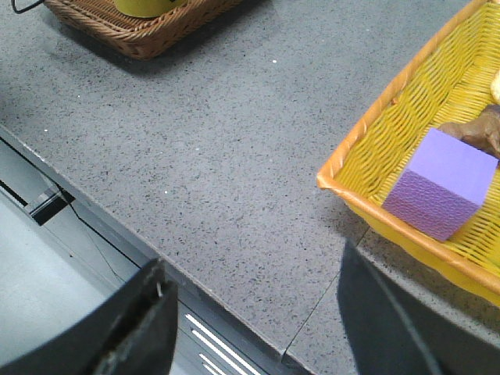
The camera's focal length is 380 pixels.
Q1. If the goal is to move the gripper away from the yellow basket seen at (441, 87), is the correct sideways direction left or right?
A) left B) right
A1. A)

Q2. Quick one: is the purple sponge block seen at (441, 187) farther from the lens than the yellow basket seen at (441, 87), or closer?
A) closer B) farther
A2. A)

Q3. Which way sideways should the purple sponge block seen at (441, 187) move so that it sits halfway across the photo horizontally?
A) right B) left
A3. B)

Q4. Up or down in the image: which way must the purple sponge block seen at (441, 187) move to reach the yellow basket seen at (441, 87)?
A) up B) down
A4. A)

